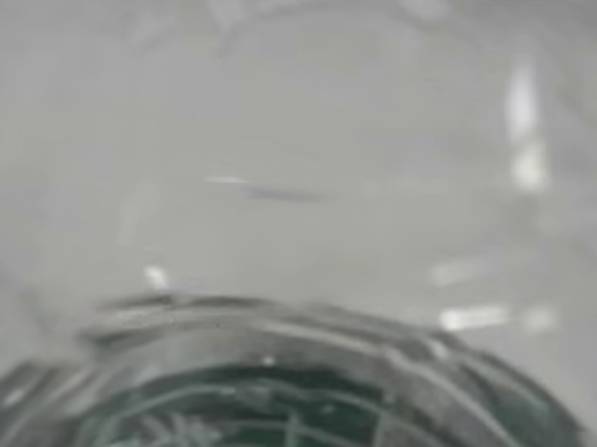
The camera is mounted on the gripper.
the camera and the surface at (247, 308) less than 210 millimetres apart?
no
Which is farther away in this picture, the surface at (541, 131) or the bottle seen at (294, 296)?
the surface at (541, 131)
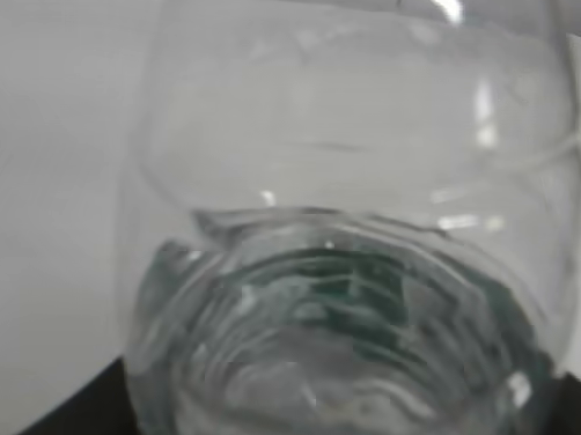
the camera and the surface at (4, 73) less than 160 millimetres apart?
no
Which is farther away in this picture, the surface at (554, 426) or the surface at (35, 274)?
the surface at (35, 274)
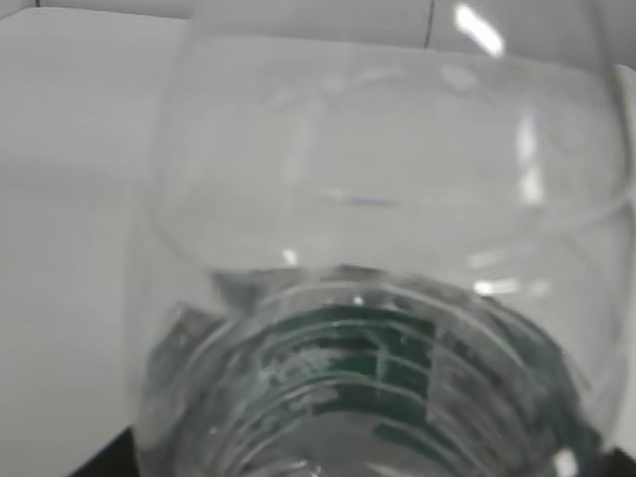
the camera and the surface at (53, 120) less than 800 millimetres apart?
yes
Which is farther away in this picture, the surface at (76, 123) or the surface at (607, 264)?
the surface at (76, 123)
